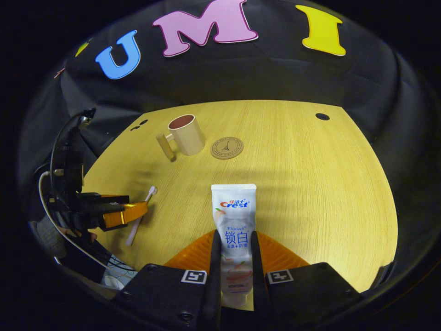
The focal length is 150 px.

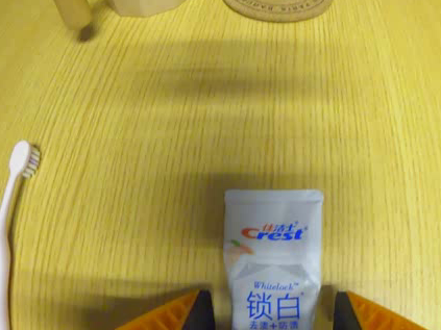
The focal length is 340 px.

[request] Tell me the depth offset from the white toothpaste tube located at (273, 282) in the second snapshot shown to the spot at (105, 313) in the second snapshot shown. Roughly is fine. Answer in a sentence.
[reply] Depth-wise, the spot at (105, 313) in the second snapshot shown exceeds the white toothpaste tube located at (273, 282) in the second snapshot shown by 3 cm.
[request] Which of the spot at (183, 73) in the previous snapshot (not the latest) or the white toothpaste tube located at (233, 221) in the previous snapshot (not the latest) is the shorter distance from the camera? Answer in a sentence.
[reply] Of the two, the spot at (183, 73) in the previous snapshot (not the latest) and the white toothpaste tube located at (233, 221) in the previous snapshot (not the latest), the one nearest the camera is the white toothpaste tube located at (233, 221) in the previous snapshot (not the latest).
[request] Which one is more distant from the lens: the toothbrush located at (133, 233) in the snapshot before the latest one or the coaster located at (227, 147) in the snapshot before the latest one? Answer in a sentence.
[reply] Looking at the toothbrush located at (133, 233) in the snapshot before the latest one and the coaster located at (227, 147) in the snapshot before the latest one, the one further back is the coaster.
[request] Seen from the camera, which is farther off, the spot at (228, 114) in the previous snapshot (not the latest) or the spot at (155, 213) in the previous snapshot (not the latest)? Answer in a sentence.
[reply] Comparing how far the spot at (228, 114) in the previous snapshot (not the latest) and the spot at (155, 213) in the previous snapshot (not the latest) are from the camera, the farther is the spot at (228, 114) in the previous snapshot (not the latest).
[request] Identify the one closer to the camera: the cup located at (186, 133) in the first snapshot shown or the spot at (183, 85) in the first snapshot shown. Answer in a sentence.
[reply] When the cup located at (186, 133) in the first snapshot shown and the spot at (183, 85) in the first snapshot shown are compared by distance to the camera, the closer is the cup located at (186, 133) in the first snapshot shown.
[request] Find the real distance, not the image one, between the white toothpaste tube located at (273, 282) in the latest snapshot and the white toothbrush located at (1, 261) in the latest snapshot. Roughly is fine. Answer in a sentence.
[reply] Between the white toothpaste tube located at (273, 282) in the latest snapshot and the white toothbrush located at (1, 261) in the latest snapshot, the distance is 16 cm.
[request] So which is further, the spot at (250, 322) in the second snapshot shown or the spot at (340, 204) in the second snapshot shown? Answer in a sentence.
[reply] Comparing the spot at (340, 204) in the second snapshot shown and the spot at (250, 322) in the second snapshot shown, the more distant object is the spot at (340, 204) in the second snapshot shown.
